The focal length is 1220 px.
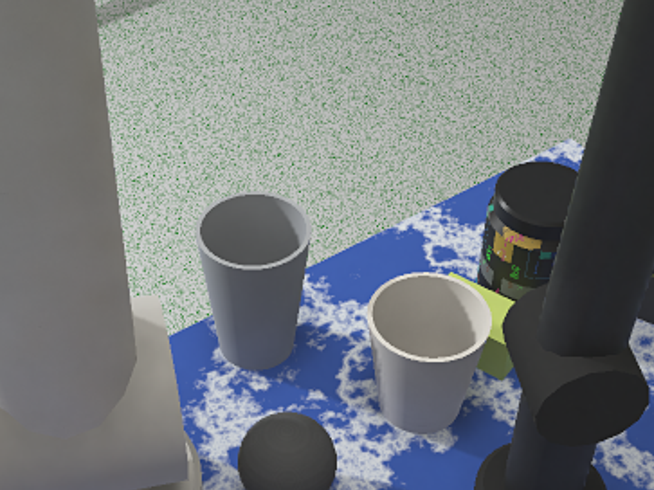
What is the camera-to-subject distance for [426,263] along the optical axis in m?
0.852

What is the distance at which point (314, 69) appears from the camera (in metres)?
2.154

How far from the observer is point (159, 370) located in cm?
58.7

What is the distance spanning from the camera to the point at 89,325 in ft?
1.703

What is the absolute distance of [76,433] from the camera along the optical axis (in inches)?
22.70

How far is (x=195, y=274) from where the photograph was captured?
1.768 m

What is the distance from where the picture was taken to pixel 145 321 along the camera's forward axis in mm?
602

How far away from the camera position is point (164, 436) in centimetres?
58.8
